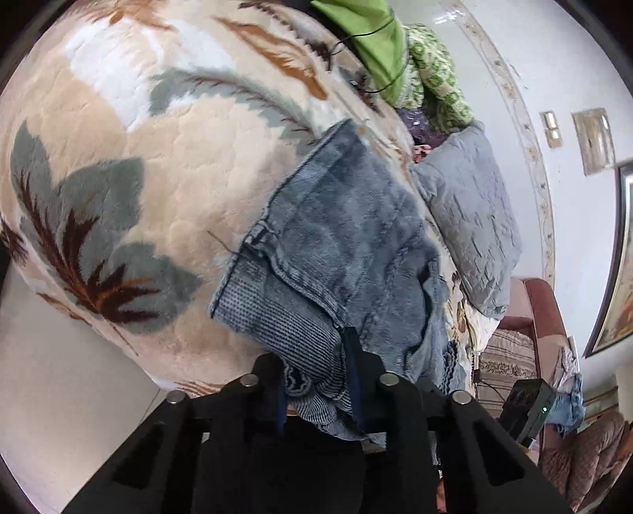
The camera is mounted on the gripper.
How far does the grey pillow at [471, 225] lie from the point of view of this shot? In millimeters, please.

579 mm

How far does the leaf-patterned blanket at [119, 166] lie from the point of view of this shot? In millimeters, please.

72 mm

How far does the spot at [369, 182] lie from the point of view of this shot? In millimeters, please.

138 mm

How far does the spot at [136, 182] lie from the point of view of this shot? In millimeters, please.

79 mm

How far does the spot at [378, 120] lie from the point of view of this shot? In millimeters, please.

437 mm

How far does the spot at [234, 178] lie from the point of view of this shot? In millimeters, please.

115 mm

